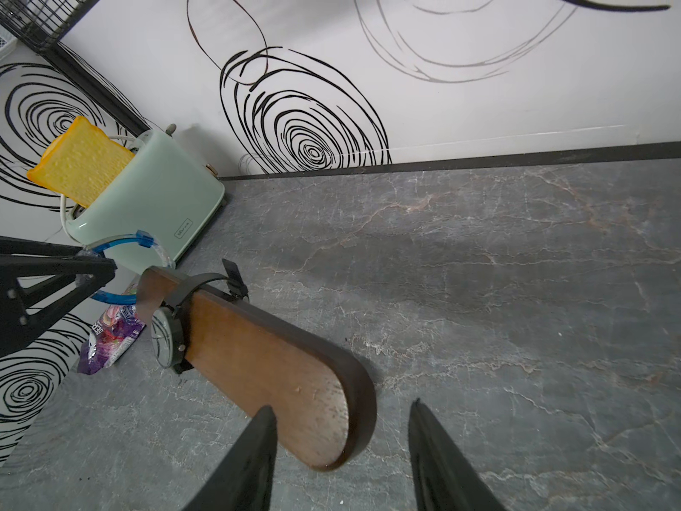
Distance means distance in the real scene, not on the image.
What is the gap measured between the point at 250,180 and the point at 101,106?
0.356m

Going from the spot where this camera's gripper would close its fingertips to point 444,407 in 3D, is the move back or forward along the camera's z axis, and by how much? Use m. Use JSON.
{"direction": "forward", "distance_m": 0.139}

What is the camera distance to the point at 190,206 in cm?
54.5

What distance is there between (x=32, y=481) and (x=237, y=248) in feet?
1.495

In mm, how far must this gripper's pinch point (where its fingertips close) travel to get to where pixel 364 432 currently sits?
29

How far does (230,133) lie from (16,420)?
0.683 metres

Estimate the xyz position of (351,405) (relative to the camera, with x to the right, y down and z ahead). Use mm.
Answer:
(4, 56, 114)

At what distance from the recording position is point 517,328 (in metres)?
0.238

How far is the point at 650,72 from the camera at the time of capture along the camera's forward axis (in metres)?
0.239

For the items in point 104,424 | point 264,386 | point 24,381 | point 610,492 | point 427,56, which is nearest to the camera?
point 264,386

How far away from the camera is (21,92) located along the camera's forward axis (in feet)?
1.752

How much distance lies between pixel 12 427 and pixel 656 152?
1071 millimetres

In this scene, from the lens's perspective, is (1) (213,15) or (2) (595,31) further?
(1) (213,15)

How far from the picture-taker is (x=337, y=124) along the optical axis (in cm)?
43.7

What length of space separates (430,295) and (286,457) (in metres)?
0.203

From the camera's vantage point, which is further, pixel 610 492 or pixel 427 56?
pixel 427 56

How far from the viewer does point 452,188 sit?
34.2cm

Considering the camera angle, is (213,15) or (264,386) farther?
(213,15)

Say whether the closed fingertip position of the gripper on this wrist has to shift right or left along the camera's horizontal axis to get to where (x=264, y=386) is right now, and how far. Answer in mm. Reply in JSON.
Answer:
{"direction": "left", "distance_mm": 39}

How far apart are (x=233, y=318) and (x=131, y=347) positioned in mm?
468

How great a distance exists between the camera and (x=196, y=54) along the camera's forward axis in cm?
43.8

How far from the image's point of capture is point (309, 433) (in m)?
0.122

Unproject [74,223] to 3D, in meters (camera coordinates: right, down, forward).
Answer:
(-0.428, -0.048, 0.462)

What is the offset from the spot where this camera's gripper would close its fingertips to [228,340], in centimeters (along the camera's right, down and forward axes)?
(-6.6, -0.4, 7.1)

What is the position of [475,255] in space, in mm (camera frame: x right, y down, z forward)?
(136, 0, 286)

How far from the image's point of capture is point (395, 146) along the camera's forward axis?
423 millimetres

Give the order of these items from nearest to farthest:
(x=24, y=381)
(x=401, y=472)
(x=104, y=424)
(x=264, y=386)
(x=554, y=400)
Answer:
(x=264, y=386), (x=554, y=400), (x=401, y=472), (x=104, y=424), (x=24, y=381)
